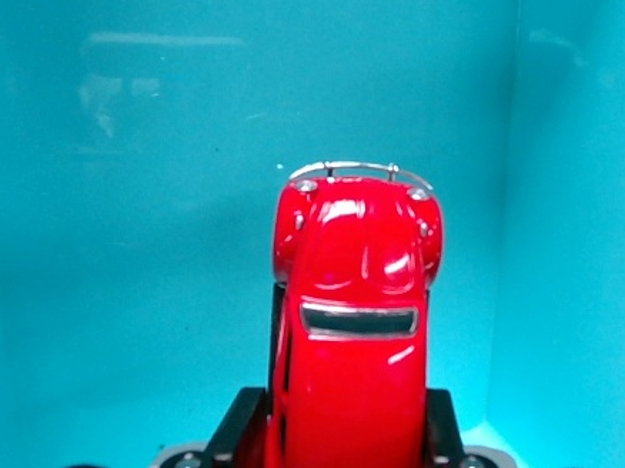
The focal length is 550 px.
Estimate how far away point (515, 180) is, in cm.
26.2
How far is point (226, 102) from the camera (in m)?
0.210
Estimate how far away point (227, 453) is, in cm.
12.3
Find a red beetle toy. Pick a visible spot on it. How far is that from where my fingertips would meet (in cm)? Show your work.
Where the fingertips would meet: at (346, 418), depth ≈ 16.4 cm
Red beetle toy: at (351, 344), depth ≈ 13.1 cm
Forward = object depth − fingertip depth = 13.1 − 16.4 = -3.3 cm
Right of the fingertips ≈ 0.3 cm
Down from the fingertips ≈ -3.0 cm
Straight-line distance = √(forward² + right² + down²) = √((-3.3)² + 0.3² + (-3.0)²) = 4.5 cm
